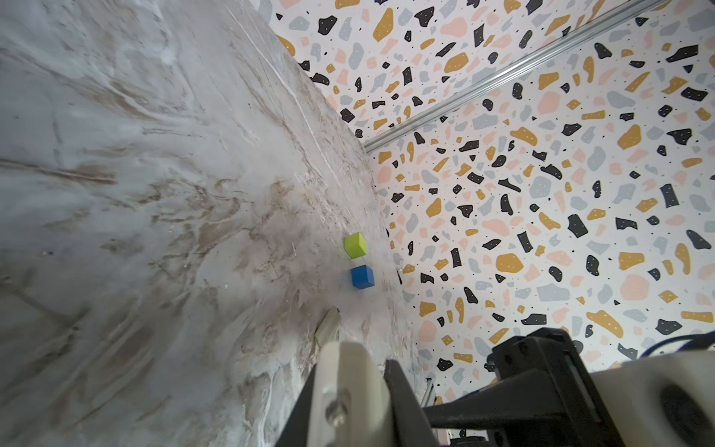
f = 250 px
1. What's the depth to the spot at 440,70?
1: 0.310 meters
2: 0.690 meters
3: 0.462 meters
2
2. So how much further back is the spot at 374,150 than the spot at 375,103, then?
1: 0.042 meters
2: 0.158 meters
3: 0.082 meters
2
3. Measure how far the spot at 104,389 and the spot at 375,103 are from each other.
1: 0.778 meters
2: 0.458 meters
1
